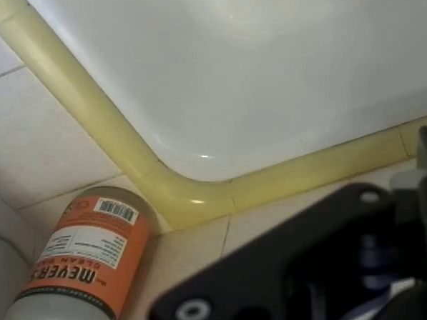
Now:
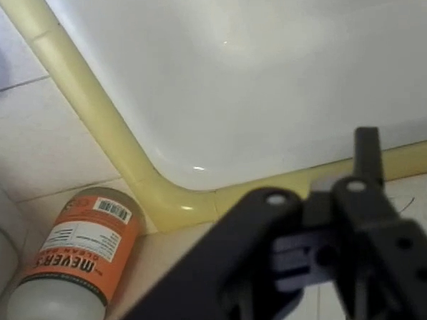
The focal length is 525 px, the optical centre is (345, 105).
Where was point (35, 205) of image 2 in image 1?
[37, 210]
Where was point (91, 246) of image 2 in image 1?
[91, 253]
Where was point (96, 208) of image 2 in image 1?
[97, 209]
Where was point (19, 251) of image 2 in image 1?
[29, 261]
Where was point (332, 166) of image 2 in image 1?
[360, 142]
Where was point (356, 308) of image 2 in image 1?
on the gripper
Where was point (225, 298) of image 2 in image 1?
on the gripper
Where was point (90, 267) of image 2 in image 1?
[91, 277]
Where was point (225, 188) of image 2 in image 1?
[242, 177]
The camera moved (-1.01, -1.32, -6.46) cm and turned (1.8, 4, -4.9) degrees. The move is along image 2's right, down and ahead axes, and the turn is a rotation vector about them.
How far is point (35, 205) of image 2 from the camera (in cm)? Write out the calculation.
Match in image 1: (37, 210)
Lens distortion: small
Without the rotation = (37, 210) rotated by (-1.8, -4, 4.9) degrees = (-26, 203)
Disparity in x = -26 - 35 = -61 px
Pixels from centre = -26 - 345 = -371 px
Depth = (focal length × move right - pixels from centre × move ahead) / disparity = (525 × (-1.01) - (-371) × (-6.46)) / (-61) = (-530.25 - 2396.66) / (-61) = -2926.91 / (-61) = 48.0 cm
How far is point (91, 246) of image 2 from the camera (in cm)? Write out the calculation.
Match in image 1: (91, 253)
Lens distortion: small
Without the rotation = (91, 253) rotated by (-1.8, -4, 4.9) degrees = (28, 252)
Disparity in x = 28 - 91 = -63 px
Pixels from centre = 28 - 345 = -317 px
Depth = (focal length × move right - pixels from centre × move ahead) / disparity = (525 × (-1.01) - (-317) × (-6.46)) / (-63) = (-530.25 - 2047.82) / (-63) = -2578.07 / (-63) = 40.9 cm
